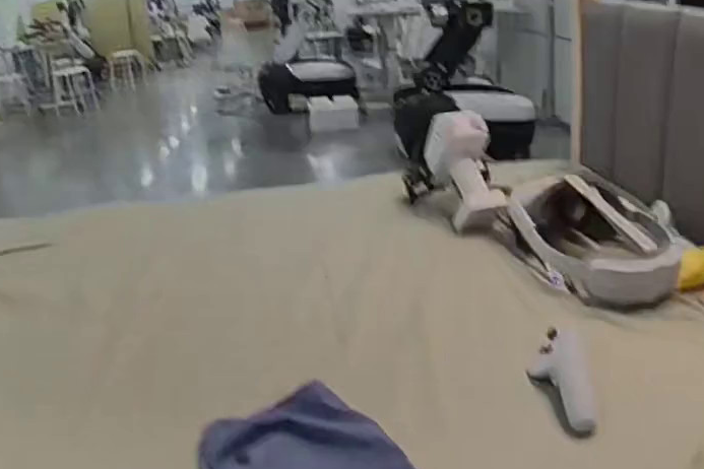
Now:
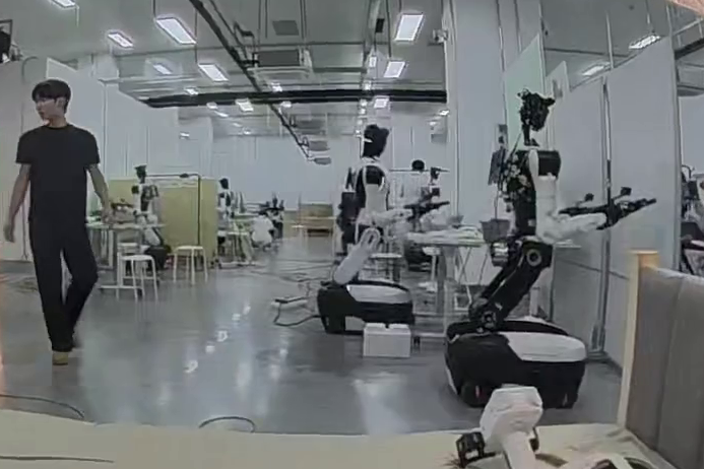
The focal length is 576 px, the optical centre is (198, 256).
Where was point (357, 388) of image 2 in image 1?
[308, 163]
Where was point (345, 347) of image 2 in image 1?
[293, 127]
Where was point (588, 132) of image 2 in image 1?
out of view
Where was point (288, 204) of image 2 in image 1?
[222, 2]
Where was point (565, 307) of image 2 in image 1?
[512, 71]
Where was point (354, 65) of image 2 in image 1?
out of view
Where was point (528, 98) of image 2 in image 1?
out of view
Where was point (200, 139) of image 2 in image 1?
out of view
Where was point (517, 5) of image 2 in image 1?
out of view
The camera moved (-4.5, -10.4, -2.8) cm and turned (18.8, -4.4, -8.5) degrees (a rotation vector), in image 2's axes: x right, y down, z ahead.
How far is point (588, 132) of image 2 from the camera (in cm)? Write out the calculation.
In image 1: out of view, so can't triangulate
Depth by eye ≈ 318.5 cm
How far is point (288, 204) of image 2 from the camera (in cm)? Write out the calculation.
In image 1: (222, 2)
Lens distortion: too large to triangulate
Depth by eye ≈ 785.1 cm
